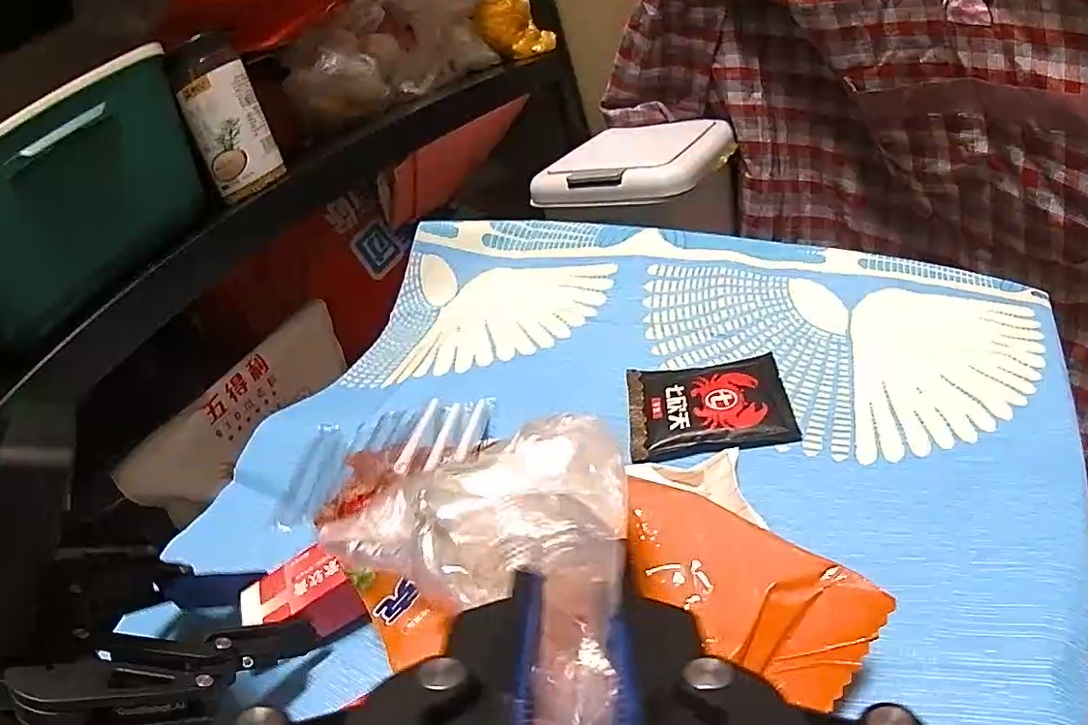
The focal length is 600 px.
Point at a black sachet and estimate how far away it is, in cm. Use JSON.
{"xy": [704, 403], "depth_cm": 31.4}
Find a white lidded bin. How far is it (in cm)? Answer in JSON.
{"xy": [631, 170], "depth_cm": 57.2}
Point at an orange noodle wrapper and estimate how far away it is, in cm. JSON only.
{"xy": [767, 596], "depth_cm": 16.5}
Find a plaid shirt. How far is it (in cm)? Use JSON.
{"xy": [1009, 74], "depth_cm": 36.4}
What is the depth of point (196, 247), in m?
0.365
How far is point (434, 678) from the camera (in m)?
0.076
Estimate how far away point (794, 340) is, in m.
0.338
